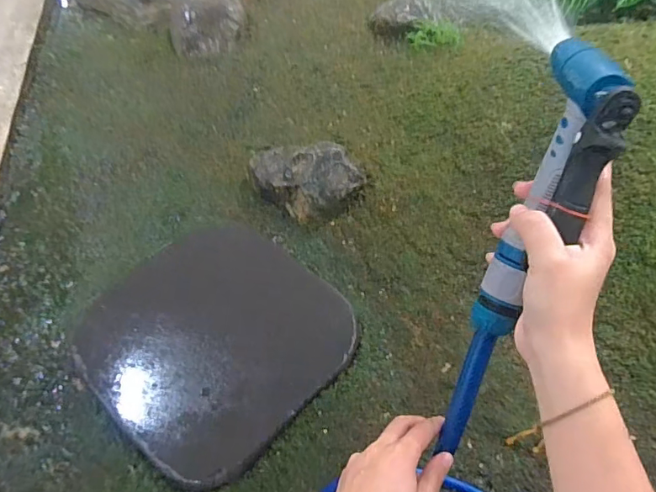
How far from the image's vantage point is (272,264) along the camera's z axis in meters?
0.897

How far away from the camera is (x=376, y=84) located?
1.197 m

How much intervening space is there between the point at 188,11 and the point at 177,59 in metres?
0.136

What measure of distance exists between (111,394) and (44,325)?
23.1 centimetres

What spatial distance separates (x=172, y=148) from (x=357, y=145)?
0.465m

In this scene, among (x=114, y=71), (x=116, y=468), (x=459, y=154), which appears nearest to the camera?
(x=116, y=468)

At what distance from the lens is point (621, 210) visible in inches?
31.15

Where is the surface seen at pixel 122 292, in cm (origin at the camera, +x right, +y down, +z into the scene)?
(-41.3, 9.5, 97.0)

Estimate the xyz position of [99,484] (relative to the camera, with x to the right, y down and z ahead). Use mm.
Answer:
(-379, 398, 786)

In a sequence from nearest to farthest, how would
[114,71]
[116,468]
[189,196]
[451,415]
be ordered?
[451,415] < [116,468] < [189,196] < [114,71]

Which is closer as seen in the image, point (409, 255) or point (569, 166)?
point (569, 166)

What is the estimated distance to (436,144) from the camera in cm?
100.0

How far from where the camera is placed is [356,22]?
54.24 inches

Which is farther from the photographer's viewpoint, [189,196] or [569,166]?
[189,196]

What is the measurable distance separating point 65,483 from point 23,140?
89.4 centimetres

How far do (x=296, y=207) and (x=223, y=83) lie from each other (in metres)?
0.525

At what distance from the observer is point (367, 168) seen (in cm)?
103.5

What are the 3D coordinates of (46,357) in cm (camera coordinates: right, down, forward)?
(-53.1, 21.3, 91.1)

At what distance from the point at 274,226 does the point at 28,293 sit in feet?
1.735

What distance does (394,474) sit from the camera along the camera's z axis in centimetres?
32.7

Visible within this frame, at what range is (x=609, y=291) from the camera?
0.790 meters

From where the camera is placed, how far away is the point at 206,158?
3.824 ft

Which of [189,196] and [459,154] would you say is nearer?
[459,154]
